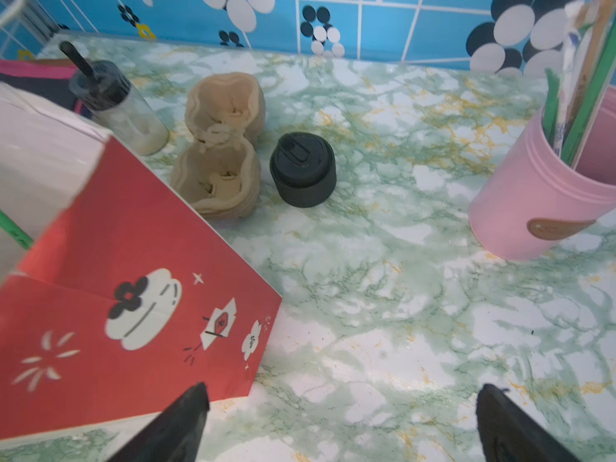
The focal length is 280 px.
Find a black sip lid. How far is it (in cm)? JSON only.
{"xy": [303, 157], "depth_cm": 36.1}
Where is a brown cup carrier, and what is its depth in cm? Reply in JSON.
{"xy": [214, 178], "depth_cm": 39.4}
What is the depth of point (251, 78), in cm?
40.1
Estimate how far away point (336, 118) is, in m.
0.456
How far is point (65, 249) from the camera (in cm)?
10.1
